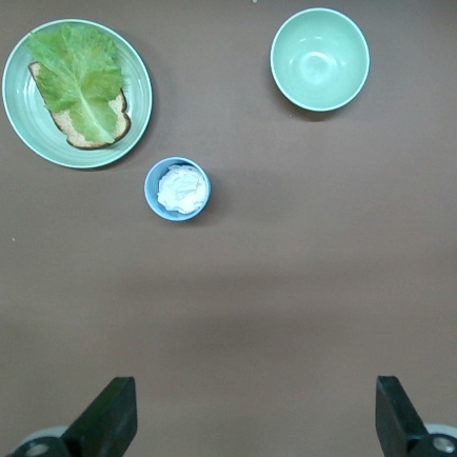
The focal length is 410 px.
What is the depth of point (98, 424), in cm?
12.0
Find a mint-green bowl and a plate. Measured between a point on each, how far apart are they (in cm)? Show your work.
Mint-green bowl: at (319, 59), depth ≈ 58.6 cm
Plate: at (22, 121), depth ≈ 56.2 cm
Difference in the image plane ≈ 42.5 cm
Depth difference = 58.6 - 56.2 = 2.4 cm
Straight-line distance = √(difference in the image plane² + depth difference²) = √(42.5² + 2.4²) = 42.6 cm
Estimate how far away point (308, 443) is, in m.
0.672
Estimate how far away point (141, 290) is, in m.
0.622
